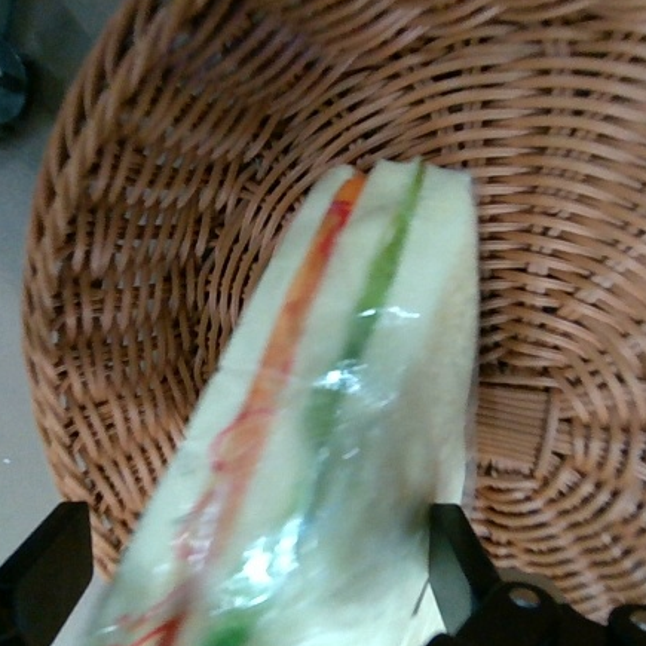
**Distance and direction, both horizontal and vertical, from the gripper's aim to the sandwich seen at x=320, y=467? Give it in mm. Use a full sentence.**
Centering the claw on the sandwich seen at x=320, y=467 means moving it 14 millimeters to the right and 28 millimeters up.

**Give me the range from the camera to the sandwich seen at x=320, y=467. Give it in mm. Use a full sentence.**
Seen from the camera, the sandwich seen at x=320, y=467 lies at a depth of 125 millimeters.

